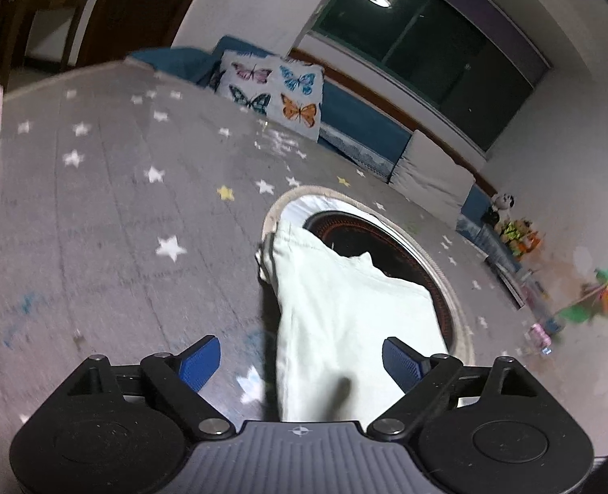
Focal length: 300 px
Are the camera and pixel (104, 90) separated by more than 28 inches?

nope

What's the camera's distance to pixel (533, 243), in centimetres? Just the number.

168.4

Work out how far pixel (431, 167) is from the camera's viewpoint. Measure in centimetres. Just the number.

177.2

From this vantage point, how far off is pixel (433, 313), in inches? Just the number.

11.9

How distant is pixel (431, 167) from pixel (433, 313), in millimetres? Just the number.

1726

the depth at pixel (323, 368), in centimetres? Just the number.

17.9

